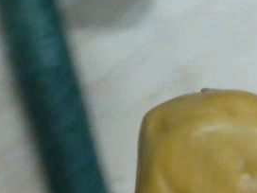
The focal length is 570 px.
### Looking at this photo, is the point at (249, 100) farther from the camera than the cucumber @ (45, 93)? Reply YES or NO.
NO.

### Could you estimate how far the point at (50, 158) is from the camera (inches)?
12.5 inches.

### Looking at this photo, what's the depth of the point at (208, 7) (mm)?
364 millimeters.

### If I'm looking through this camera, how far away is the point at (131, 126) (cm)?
34.8 centimeters.

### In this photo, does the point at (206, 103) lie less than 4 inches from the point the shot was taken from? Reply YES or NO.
NO.

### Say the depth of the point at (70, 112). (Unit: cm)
31.5 centimeters.

